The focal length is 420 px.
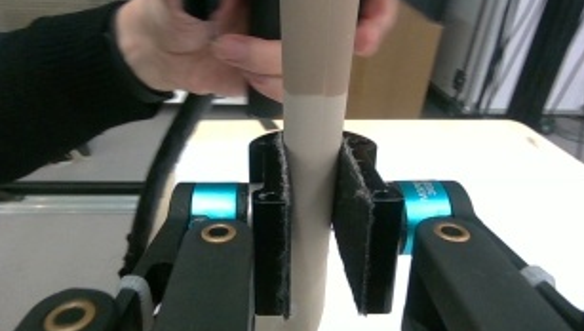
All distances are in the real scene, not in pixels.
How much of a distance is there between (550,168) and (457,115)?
5.764 ft

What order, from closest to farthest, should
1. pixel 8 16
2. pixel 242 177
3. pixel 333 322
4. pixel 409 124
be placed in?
pixel 333 322, pixel 242 177, pixel 409 124, pixel 8 16

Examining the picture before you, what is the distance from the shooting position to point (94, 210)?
1.426 m

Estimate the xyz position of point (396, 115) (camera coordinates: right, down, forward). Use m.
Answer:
(0.527, -0.257, 2.127)

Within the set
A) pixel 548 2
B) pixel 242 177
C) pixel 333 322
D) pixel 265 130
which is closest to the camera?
pixel 333 322

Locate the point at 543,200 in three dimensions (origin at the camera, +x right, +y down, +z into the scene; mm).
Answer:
(289, 40, 495)

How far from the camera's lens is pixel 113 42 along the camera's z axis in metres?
0.243

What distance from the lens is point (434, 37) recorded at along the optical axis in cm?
194.5

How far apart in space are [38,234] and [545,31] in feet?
5.676

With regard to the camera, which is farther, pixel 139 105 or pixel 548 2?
pixel 548 2

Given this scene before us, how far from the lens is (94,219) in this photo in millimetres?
1406

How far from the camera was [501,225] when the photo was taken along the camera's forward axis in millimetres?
445

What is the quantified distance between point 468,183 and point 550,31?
104.7 cm

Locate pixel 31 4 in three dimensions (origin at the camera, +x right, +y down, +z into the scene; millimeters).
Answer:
(-1471, -908, 2202)

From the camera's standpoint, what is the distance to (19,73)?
0.832 ft

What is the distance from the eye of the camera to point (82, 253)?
126.4cm

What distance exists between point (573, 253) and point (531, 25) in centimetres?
133.8

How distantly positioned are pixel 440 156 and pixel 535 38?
3.368 ft

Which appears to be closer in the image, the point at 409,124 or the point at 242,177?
the point at 242,177

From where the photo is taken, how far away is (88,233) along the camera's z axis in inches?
53.10

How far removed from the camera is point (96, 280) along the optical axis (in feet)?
3.888

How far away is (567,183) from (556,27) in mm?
967

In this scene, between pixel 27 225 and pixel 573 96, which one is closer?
pixel 27 225
